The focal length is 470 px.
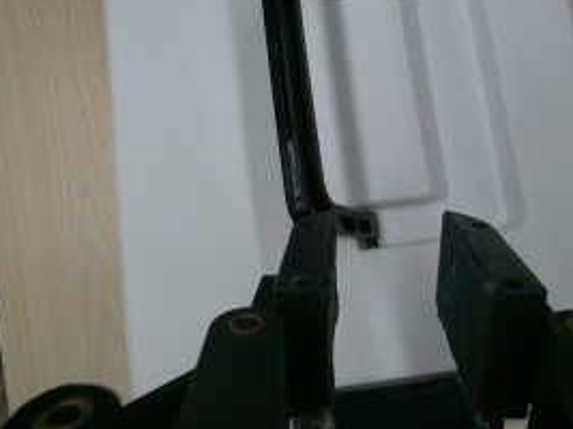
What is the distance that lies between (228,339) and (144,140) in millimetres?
124

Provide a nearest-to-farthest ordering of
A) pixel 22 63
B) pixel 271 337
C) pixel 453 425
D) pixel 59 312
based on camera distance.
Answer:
pixel 271 337 < pixel 453 425 < pixel 59 312 < pixel 22 63

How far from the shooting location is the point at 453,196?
0.532 ft

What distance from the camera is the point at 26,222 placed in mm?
328

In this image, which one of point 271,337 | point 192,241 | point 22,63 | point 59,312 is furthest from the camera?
point 22,63

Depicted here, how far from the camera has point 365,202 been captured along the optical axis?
16.3 centimetres

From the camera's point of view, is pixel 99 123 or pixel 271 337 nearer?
pixel 271 337

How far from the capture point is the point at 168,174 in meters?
0.17

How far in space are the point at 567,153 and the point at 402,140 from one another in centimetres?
6.0

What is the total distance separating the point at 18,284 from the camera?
32.2 centimetres

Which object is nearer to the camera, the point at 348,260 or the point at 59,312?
the point at 348,260

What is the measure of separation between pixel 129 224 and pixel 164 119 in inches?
1.56

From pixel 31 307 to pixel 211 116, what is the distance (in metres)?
0.22

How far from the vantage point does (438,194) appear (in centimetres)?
16.1

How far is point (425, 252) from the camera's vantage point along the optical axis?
15.5 cm

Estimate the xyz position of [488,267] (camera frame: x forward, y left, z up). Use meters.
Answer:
(0.076, -0.034, -0.009)

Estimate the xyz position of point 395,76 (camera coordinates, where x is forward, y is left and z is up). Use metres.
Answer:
(0.170, -0.041, 0.051)

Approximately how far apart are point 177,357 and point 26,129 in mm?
251

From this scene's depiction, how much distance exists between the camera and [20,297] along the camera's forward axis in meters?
0.32

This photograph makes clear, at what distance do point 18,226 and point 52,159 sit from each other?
4.9 cm

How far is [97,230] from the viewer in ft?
1.05

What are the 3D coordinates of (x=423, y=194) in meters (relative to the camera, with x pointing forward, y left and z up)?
(0.161, -0.049, 0.007)

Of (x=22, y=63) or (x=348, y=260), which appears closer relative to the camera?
(x=348, y=260)
